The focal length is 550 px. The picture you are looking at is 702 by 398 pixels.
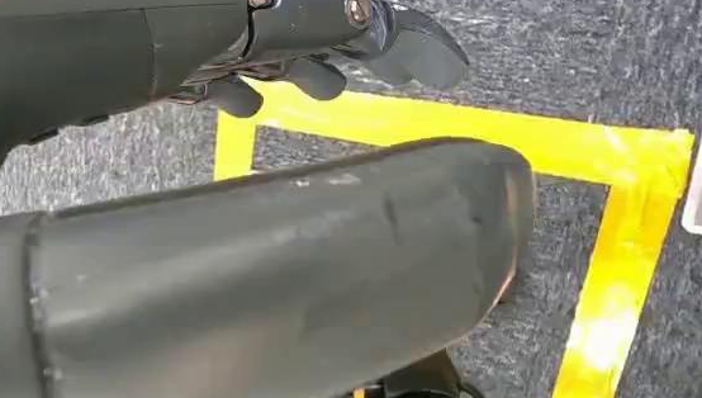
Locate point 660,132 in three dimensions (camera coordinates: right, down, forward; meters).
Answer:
(0.319, -0.069, 0.572)

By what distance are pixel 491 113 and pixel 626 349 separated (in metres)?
0.306

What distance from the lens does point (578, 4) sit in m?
0.582

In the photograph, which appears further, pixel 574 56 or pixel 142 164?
pixel 142 164

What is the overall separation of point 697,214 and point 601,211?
0.090 metres

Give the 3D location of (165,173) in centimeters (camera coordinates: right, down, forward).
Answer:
(-28.2, -3.9, 81.0)

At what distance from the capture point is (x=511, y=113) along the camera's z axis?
24.51 inches

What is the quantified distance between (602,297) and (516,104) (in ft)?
0.778

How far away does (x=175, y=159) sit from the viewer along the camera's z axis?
0.799m

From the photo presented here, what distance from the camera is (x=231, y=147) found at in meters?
0.760

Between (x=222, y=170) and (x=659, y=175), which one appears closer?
(x=659, y=175)

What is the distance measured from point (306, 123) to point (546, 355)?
0.414 m

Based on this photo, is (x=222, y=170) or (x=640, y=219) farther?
(x=222, y=170)

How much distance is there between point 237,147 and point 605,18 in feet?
1.559

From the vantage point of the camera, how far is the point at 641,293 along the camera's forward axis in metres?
0.602

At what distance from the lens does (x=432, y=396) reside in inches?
12.82

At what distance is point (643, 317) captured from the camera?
60.4 centimetres

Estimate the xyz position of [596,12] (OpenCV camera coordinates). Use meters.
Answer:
(0.255, -0.195, 0.577)

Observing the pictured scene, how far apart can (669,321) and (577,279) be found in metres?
0.101

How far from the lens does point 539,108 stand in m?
0.612

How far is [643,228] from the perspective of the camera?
591 millimetres
